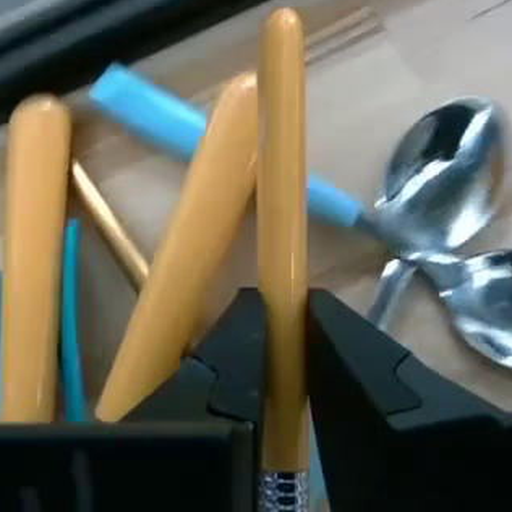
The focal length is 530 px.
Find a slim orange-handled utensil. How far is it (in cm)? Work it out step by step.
Position in the image: (281, 172)
Edge pixels: (280, 8), (283, 472)
Span in pixels = sqrt((283 - 280)^2 + (472 - 8)^2) = 464 px
Physical span ≈ 9.2 cm
Depth = focal length * physical span / span in pixels = 530 * 9.2 / 464 = 10.5 cm
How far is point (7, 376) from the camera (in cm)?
13.1
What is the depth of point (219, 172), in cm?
12.9
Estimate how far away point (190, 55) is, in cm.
16.7
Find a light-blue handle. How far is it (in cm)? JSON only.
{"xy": [185, 123], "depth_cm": 14.7}
